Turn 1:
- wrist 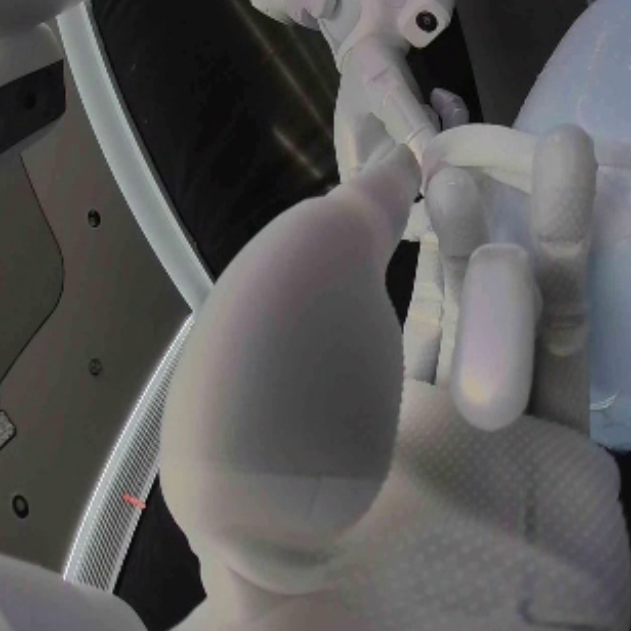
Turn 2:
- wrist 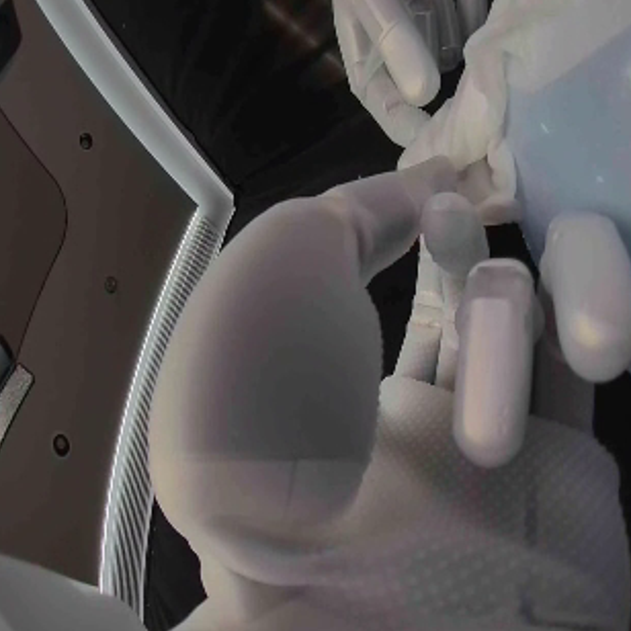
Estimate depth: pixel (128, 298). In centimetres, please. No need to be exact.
108

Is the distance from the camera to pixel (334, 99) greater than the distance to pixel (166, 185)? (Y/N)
N

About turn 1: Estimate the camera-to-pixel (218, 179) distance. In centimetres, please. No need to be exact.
120

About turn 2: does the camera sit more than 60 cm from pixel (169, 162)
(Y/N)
Y

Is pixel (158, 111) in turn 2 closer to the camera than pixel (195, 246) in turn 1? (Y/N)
Y

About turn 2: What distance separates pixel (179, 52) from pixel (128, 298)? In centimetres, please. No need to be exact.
85

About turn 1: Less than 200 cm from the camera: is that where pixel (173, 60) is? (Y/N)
Y

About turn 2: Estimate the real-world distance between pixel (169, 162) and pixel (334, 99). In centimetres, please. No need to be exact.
83

